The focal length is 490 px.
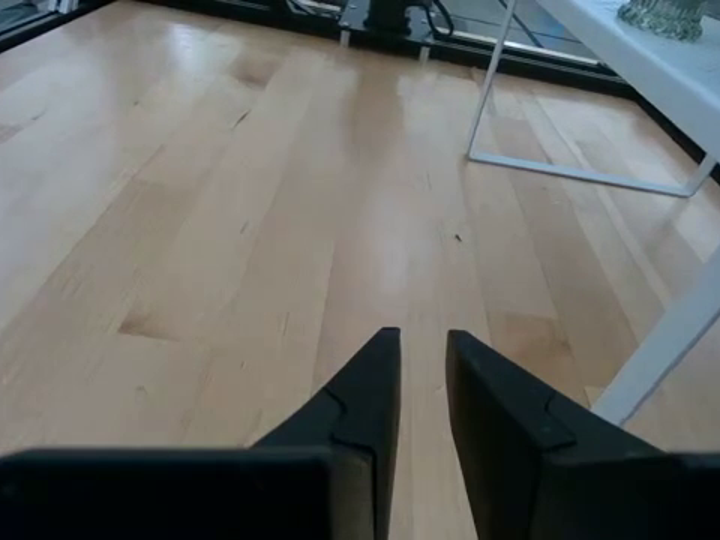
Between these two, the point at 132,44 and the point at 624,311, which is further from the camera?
the point at 132,44

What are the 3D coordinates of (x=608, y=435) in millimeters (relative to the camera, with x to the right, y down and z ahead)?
(32, 21, 61)

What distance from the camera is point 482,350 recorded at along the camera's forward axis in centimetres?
9.3

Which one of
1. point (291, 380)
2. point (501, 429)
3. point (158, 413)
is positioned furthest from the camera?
point (291, 380)

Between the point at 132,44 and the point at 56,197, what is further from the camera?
the point at 132,44

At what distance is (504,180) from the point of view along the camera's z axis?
416mm

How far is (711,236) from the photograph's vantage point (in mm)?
402

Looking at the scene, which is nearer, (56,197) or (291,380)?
(291,380)

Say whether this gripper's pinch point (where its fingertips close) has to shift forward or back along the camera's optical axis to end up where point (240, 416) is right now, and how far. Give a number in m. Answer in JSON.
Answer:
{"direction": "forward", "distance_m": 0.103}

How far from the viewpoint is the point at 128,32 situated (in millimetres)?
543

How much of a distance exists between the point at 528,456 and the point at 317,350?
190 mm

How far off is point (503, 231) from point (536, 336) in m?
0.104

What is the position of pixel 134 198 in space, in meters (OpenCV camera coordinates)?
(-0.144, -0.046, 0.317)

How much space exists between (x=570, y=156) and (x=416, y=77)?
213 millimetres

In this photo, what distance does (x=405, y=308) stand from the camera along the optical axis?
278 mm

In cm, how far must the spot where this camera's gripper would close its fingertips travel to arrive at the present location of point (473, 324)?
17.4

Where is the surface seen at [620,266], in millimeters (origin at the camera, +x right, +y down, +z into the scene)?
(189, -3, 344)

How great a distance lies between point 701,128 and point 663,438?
0.164 m

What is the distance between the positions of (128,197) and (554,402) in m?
0.311

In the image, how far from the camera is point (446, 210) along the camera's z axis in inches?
14.36

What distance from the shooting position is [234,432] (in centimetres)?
20.5

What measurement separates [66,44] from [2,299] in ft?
1.194

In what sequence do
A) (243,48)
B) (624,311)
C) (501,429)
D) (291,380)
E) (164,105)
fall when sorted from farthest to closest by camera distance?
(243,48), (164,105), (624,311), (291,380), (501,429)

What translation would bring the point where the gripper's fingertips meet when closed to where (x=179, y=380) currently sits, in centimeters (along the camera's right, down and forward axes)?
(-9.6, 3.1, 11.2)

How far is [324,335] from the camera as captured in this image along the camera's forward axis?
0.253m

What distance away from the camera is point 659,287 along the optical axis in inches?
13.08

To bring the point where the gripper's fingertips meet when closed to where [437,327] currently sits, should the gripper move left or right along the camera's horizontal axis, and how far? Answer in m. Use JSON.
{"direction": "right", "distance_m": 0.028}
